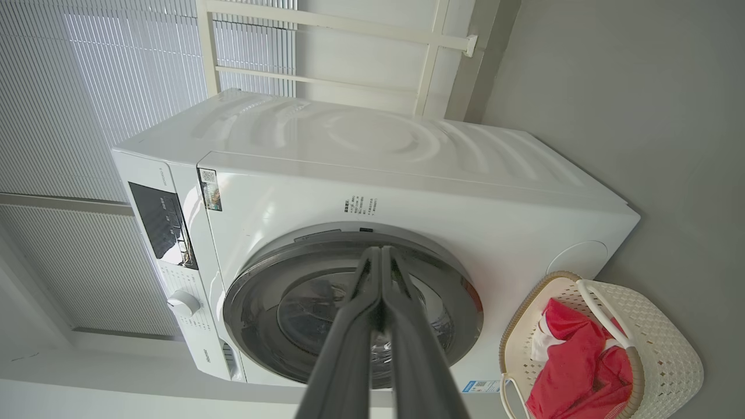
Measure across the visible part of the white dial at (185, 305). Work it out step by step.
Real size ≈ 5.0 cm
Edges: (174, 293), (193, 314)
Apparent size = √((193 − 174)² + (314 − 293)²) = 28 px
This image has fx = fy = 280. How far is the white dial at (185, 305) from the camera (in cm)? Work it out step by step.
Depth = focal length × real size / apparent size = 280 × 5.0 / 28 = 50.0 cm
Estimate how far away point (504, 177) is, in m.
0.456
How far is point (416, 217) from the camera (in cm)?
41.7
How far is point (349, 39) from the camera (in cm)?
105.3
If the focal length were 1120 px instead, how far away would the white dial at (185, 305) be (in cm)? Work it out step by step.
Depth = focal length × real size / apparent size = 1120 × 5.0 / 28 = 200.0 cm
